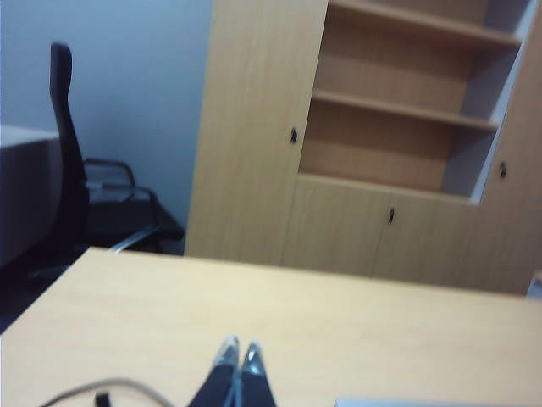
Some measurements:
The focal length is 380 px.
The photo places point x=136, y=149 at a depth of 232 cm.
The distance from the camera to point x=82, y=177 is 169 cm.
In the depth comparison of point x=3, y=235 and point x=89, y=389, the closer one is point x=89, y=389.
Looking through the camera, point x=254, y=226 is about 199 cm away.
Point x=447, y=189 has a depth from the camera of 244 cm.
Point x=522, y=266 has a depth from the camera of 222 cm.
Point x=3, y=235 lies at a distance from point x=136, y=149 of about 85 cm.
